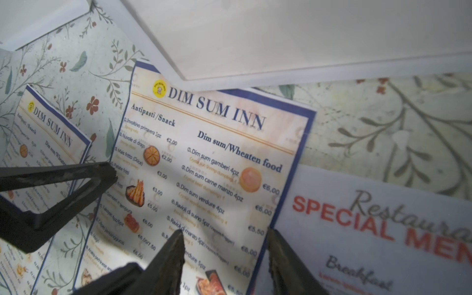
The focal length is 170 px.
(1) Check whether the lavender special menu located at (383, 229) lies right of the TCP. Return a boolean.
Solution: True
